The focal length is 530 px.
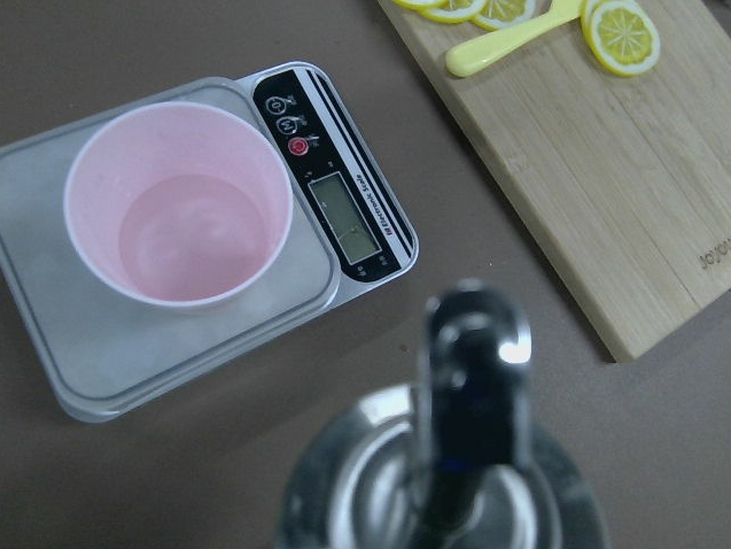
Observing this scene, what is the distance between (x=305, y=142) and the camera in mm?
312

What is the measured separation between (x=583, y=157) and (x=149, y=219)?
0.273 meters

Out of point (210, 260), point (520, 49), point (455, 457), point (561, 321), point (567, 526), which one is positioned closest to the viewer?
point (455, 457)

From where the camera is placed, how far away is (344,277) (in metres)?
0.296

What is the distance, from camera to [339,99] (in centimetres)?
32.5

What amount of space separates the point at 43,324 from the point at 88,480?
8.4 cm

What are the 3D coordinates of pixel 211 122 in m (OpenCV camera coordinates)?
(-0.059, -0.058, 0.203)

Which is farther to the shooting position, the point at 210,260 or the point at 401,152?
the point at 401,152

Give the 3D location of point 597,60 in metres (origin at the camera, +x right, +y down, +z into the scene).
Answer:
(0.164, -0.152, 0.374)

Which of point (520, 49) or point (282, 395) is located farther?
point (520, 49)

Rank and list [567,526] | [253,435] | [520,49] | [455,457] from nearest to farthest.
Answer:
[455,457], [567,526], [253,435], [520,49]

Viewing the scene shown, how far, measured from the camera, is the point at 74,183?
183 millimetres

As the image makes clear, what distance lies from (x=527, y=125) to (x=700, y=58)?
16.6 centimetres

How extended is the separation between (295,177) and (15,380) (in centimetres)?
18.0

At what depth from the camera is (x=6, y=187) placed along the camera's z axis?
258mm

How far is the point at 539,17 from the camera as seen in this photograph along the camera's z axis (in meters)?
0.368

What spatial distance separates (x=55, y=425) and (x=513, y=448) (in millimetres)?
243

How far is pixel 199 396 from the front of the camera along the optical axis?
286 millimetres

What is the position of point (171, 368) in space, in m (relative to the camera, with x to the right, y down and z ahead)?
(-0.092, 0.044, 0.252)

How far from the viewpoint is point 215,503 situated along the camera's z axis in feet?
0.902

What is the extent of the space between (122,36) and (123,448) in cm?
24.7

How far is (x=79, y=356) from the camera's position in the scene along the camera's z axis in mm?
246

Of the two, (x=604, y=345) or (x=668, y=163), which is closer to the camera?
(x=604, y=345)
